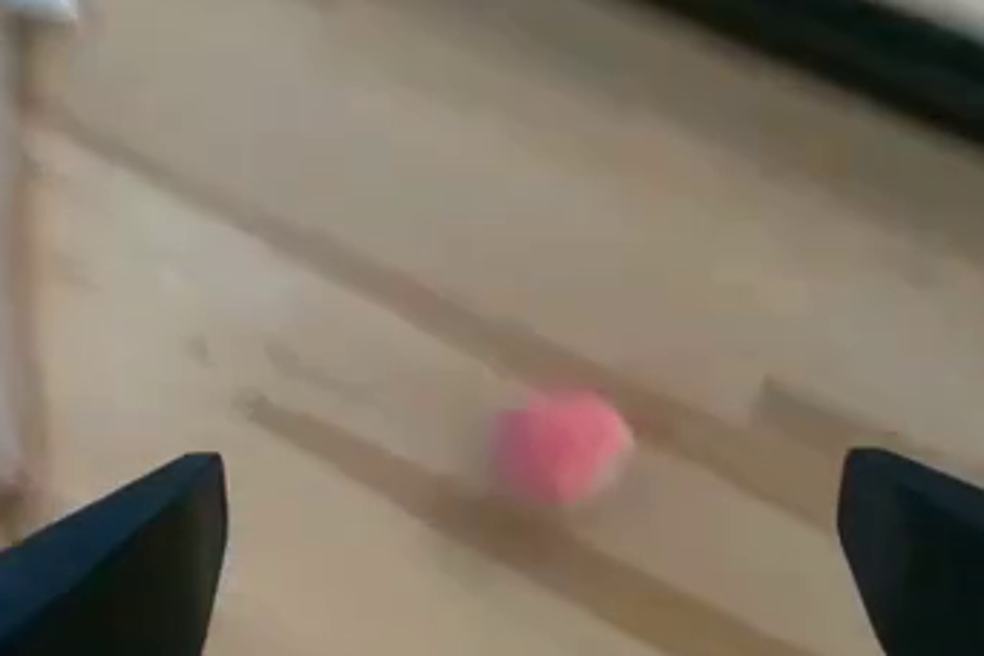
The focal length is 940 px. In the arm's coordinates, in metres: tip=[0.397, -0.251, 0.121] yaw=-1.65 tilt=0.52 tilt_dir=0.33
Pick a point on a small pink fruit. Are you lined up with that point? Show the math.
Small pink fruit: at (559, 444)
Where the gripper would land: (614, 467)
Gap right in the image ≈ -0.012 m
Gap up in the image ≈ 0.005 m
Image right, in the arm's axes = (cos(yaw), sin(yaw)) = (cos(-1.65), sin(-1.65)) = (-0.079, -0.997)
Image up, in the arm's axes = (-sin(yaw), cos(yaw)) = (0.997, -0.079)
Move = gap right · image right + gap up · image up = -0.012 · (-0.079, -0.997) + 0.005 · (0.997, -0.079) = (0.006, 0.012) m
Target = tip + move = (0.397, -0.251) + (0.006, 0.012) = (0.403, -0.239) m
Distance to move = √(0.006² + 0.012²) = 0.013 m
Lined up (within 0.02 m)? 0.013 < 0.02, so yes
